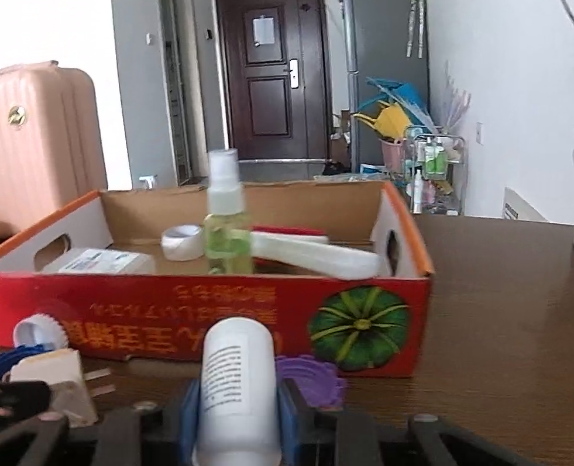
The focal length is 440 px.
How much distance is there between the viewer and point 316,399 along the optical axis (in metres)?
0.22

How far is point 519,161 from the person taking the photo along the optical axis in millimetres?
1280

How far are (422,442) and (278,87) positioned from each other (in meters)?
4.89

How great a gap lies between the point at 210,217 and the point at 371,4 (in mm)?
2935

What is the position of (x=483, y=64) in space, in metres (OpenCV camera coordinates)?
(0.823, -0.713, 1.584)

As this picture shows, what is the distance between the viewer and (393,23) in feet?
8.87

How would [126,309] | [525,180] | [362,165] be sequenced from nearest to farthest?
[126,309]
[525,180]
[362,165]

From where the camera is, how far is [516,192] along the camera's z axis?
1.30 metres

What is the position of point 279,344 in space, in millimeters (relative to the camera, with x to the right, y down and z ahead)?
(-4, 67, 258)

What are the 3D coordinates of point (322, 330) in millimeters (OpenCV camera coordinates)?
(21, 56, 251)

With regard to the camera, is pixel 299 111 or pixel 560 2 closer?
pixel 560 2

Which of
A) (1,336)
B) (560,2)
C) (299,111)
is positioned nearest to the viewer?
(1,336)

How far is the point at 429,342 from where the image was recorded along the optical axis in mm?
299

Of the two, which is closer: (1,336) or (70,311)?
(70,311)

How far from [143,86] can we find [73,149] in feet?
9.10

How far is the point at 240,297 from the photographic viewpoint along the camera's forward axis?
0.25 m

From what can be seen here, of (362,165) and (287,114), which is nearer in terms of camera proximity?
(362,165)

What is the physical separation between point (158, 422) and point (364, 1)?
312.5 cm

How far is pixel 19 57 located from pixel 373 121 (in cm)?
255.6

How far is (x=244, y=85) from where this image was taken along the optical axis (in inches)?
185.18

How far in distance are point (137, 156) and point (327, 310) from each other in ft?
9.84

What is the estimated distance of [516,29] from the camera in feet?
3.85

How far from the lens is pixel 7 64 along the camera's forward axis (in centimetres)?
261.4
